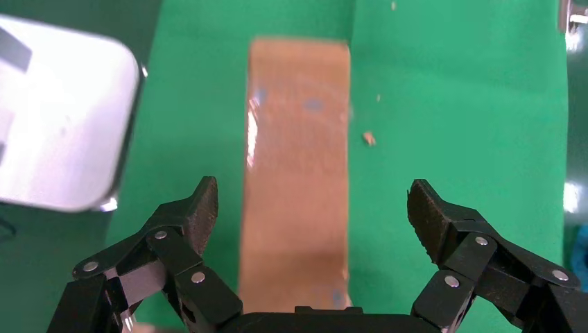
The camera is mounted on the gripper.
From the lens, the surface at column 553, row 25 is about 44.6 centimeters away.
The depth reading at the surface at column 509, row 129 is 42.4 centimeters.
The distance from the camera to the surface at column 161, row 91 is 41.4 centimeters.
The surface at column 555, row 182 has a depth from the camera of 41.8 centimeters.
